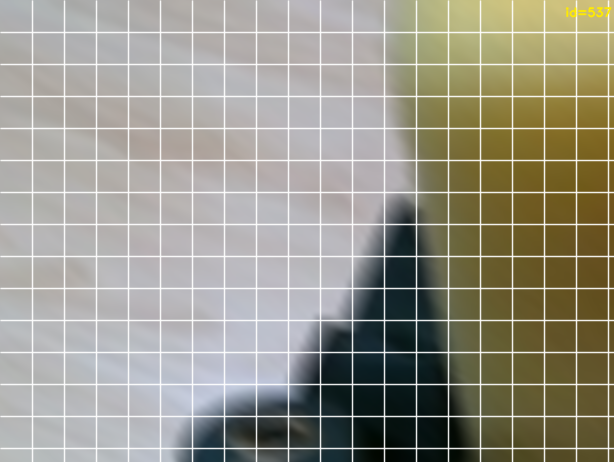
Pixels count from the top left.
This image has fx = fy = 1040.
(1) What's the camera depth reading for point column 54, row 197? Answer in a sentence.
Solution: I'd say 37.0 cm.
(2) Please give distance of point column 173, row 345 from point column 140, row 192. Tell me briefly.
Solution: Best guess: 6.9 cm.
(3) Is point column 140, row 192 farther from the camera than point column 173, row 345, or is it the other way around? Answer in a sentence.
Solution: Point column 140, row 192 lies farther out.
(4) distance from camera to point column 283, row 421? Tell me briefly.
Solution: 7.6 cm or so.
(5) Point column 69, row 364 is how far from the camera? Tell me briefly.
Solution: About 31.5 cm from the camera.
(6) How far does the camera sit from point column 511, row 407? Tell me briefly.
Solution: 5.8 cm, roughly.
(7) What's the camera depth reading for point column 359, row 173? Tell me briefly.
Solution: 34.8 cm.
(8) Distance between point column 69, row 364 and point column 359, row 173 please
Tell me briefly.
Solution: ~10.5 cm
